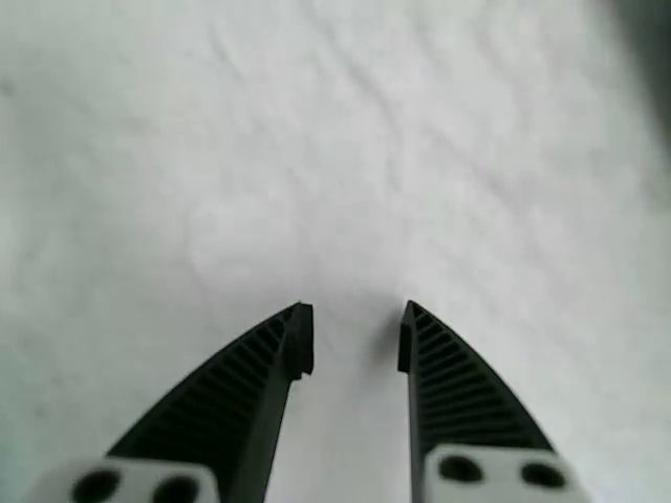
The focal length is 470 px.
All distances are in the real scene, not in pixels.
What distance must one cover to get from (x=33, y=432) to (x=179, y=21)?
130 millimetres

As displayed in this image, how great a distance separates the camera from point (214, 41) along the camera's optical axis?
0.131 metres

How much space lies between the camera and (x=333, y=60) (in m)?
0.127

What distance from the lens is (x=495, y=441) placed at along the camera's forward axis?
0.270 feet

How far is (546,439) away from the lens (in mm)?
82

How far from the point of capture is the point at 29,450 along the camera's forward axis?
0.146m

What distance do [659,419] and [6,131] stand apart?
19.9cm

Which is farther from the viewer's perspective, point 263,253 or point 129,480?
point 263,253

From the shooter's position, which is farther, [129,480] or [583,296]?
[583,296]

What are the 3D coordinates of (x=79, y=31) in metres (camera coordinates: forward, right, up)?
(0.136, -0.073, 0.063)

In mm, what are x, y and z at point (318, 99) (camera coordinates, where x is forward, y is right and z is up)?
(128, -4, 41)

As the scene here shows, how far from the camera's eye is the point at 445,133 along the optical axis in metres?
0.125

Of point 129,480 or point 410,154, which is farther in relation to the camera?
point 410,154

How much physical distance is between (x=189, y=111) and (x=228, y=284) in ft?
0.163

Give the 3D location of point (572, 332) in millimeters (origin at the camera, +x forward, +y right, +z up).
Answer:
(124, 62, -21)

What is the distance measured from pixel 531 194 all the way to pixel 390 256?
4.0cm

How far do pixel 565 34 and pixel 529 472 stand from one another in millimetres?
104

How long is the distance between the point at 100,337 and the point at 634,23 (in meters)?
0.168

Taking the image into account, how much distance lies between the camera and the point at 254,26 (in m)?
0.129

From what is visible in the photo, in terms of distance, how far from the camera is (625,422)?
0.407 feet

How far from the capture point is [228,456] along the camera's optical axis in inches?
3.20
